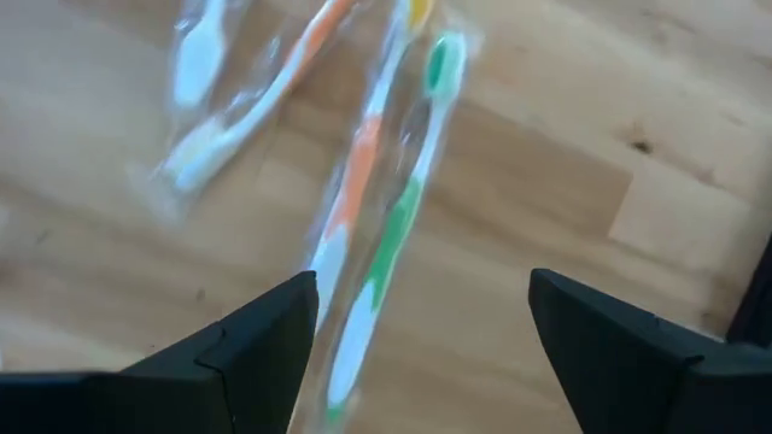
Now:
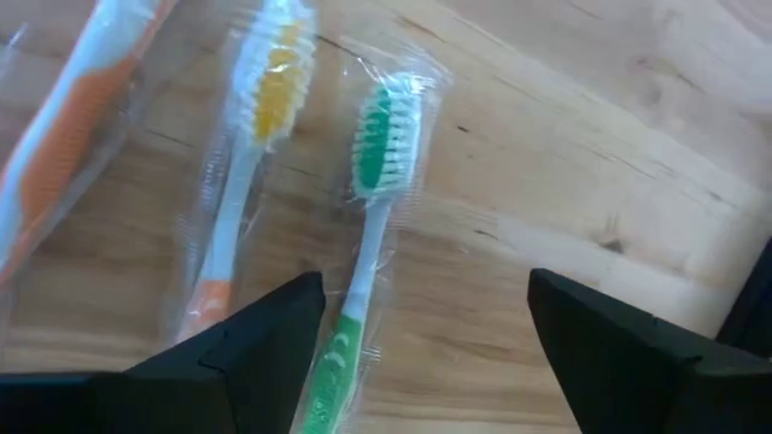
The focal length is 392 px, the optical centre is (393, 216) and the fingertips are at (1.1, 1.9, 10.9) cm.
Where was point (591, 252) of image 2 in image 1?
[622, 150]
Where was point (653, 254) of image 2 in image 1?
[680, 161]
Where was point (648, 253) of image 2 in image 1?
[675, 159]
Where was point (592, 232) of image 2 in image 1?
[622, 133]
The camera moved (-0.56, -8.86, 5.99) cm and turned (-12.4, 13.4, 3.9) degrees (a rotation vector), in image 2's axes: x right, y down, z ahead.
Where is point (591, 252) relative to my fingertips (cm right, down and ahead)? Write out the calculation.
In image 1: (622, 150)
Lens distortion: small
Without the rotation = (622, 150) rotated by (12.4, -13.4, -3.9) degrees = (514, 57)
Disparity in y = 57 - 252 = -195 px
Pixels from centre = 57 - 216 = -159 px
Depth = (focal length × move down - pixels from centre × move ahead) / disparity = (392 × (-8.86) - (-159) × 5.99) / (-195) = (-3473.12 - (-952.41)) / (-195) = -2520.71 / (-195) = 12.9 cm
Right of the camera = (x - centre x) × depth / focal length = (591 - 393) × 12.9 / 392 = 6.5 cm
Down from the camera = (y - centre y) × depth / focal length = (252 - 216) × 12.9 / 392 = 1.2 cm
From the fingertips = (right, down, depth) - fingertips = (6.5, 1.2, 12.9) - (1.1, 1.9, 10.9) = (5.4, -0.7, 2.0) cm
Between the fingers? no
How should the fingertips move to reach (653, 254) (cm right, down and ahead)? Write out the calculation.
In image 1: (680, 161)
Lens distortion: small
Without the rotation = (680, 161) rotated by (12.4, -13.4, -3.9) degrees = (563, 68)
Disparity in y = 68 - 254 = -186 px
Pixels from centre = 68 - 216 = -148 px
Depth = (focal length × move down - pixels from centre × move ahead) / disparity = (392 × (-8.86) - (-148) × 5.99) / (-186) = (-3473.12 - (-886.52)) / (-186) = -2586.6 / (-186) = 13.9 cm
Right of the camera = (x - centre x) × depth / focal length = (653 - 393) × 13.9 / 392 = 9.2 cm
Down from the camera = (y - centre y) × depth / focal length = (254 - 216) × 13.9 / 392 = 1.3 cm
From the fingertips = (right, down, depth) - fingertips = (9.2, 1.3, 13.9) - (1.1, 1.9, 10.9) = (8.1, -0.6, 3.0) cm
Between the fingers? no
